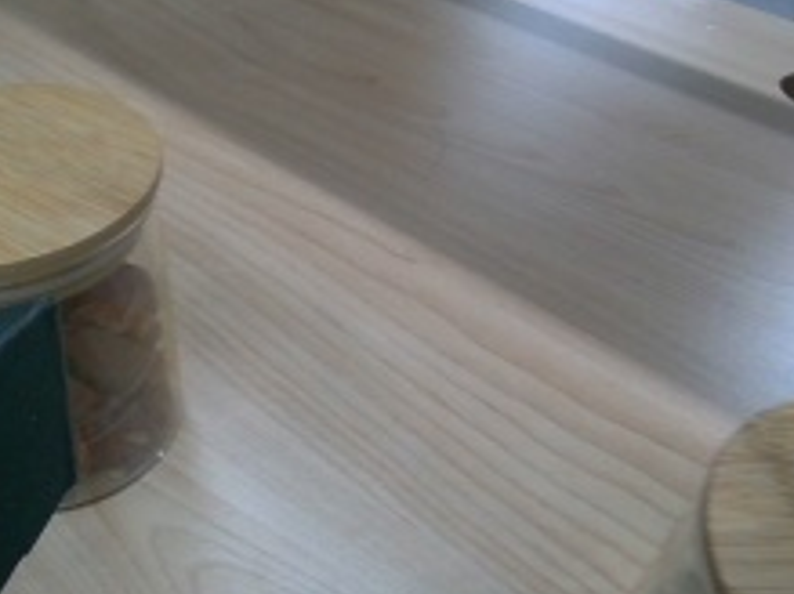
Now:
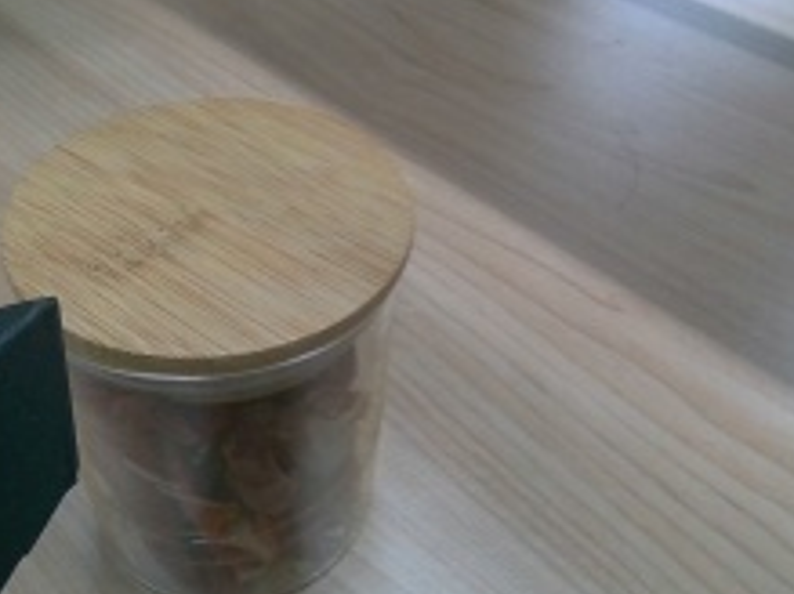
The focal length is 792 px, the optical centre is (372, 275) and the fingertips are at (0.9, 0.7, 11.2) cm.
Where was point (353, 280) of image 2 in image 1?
[102, 211]
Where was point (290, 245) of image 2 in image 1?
[55, 189]
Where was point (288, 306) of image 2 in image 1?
[47, 231]
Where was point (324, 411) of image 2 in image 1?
[97, 322]
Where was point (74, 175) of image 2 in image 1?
out of view
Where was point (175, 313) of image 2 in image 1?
out of view
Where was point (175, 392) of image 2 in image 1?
out of view
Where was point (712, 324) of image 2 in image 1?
[495, 270]
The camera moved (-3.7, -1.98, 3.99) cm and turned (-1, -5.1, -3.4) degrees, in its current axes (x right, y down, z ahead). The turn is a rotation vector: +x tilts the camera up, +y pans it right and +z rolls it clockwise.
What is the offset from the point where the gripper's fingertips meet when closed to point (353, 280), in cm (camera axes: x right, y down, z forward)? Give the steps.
Match in image 1: (102, 211)
Lens distortion: small
With the camera's turn undone = (102, 211) rotated by (1, 5.1, 3.4) degrees = (183, 185)
Parallax in x = 183 − 353 = -170 px
Pixels from centre = 183 − 372 = -189 px
Depth = (focal length × move right − pixels from centre × move ahead) ÷ parallax = (792 × (-3.7) − (-189) × 3.99) ÷ (-170) = (-2930.4 − (-754.11)) ÷ (-170) = -2176.29 ÷ (-170) = 12.8 cm
Right of the camera = (x − centre x) × depth ÷ focal length = (353 − 372) × 12.8 ÷ 792 = -0.3 cm
Down from the camera = (y − centre y) × depth ÷ focal length = (280 − 275) × 12.8 ÷ 792 = 0.1 cm
From the fingertips = (right, down, depth) − fingertips = (-0.3, 0.1, 12.8) − (0.9, 0.7, 11.2) = (-1.2, -0.6, 1.6) cm
Between the fingers? no
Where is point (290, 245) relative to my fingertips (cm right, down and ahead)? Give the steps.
Match in image 1: (55, 189)
Lens distortion: small
With the camera's turn undone = (55, 189) rotated by (1, 5.1, 3.4) degrees = (139, 162)
Parallax in x = 139 − 290 = -151 px
Pixels from centre = 139 − 372 = -233 px
Depth = (focal length × move right − pixels from centre × move ahead) ÷ parallax = (792 × (-3.7) − (-233) × 3.99) ÷ (-151) = (-2930.4 − (-929.67)) ÷ (-151) = -2000.73 ÷ (-151) = 13.2 cm
Right of the camera = (x − centre x) × depth ÷ focal length = (290 − 372) × 13.2 ÷ 792 = -1.4 cm
Down from the camera = (y − centre y) × depth ÷ focal length = (245 − 275) × 13.2 ÷ 792 = -0.5 cm
From the fingertips = (right, down, depth) − fingertips = (-1.4, -0.5, 13.2) − (0.9, 0.7, 11.2) = (-2.3, -1.2, 2.0) cm
Between the fingers? no
